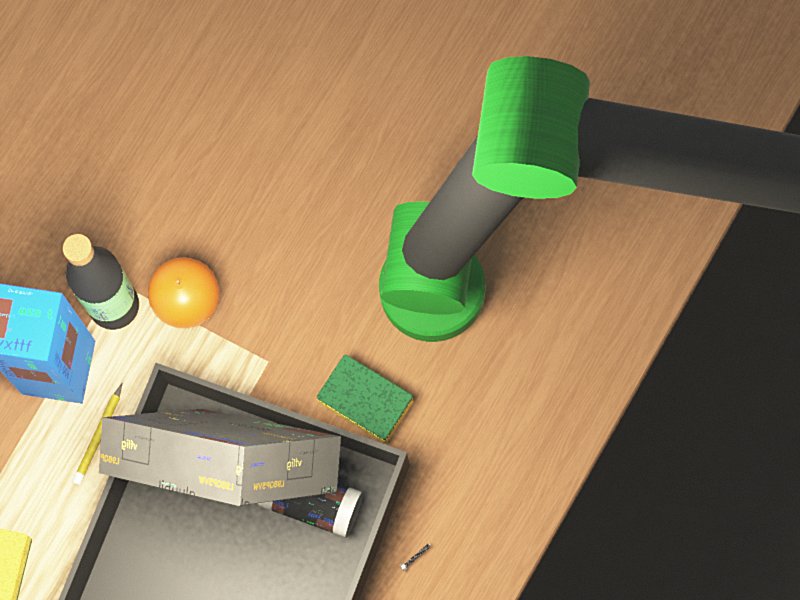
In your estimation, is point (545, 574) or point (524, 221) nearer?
point (524, 221)

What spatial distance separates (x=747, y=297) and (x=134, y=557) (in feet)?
4.347

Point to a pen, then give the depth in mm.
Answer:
(96, 438), 2521 mm

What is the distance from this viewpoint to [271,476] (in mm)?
2286

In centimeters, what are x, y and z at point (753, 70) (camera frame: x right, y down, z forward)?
(41.8, -27.1, 261.5)

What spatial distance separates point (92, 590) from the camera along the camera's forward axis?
8.142 feet

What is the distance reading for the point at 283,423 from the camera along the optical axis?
2509 mm

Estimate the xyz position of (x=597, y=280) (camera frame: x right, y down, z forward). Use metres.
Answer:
(0.228, -0.023, 2.555)

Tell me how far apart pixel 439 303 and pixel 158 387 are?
34.2 centimetres

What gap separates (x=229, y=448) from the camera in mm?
2259

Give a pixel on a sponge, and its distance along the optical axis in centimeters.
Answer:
(365, 399), 250.1 centimeters

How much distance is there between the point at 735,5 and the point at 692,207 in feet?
0.849

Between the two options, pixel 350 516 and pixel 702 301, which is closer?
pixel 350 516

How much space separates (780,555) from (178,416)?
127.3cm

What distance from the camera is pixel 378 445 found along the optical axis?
2.438m

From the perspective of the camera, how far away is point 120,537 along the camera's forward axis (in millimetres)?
2496

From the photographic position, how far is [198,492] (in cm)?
228.7

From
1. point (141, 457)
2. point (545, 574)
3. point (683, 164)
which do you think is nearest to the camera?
point (683, 164)

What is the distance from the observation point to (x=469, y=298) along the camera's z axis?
252.0cm
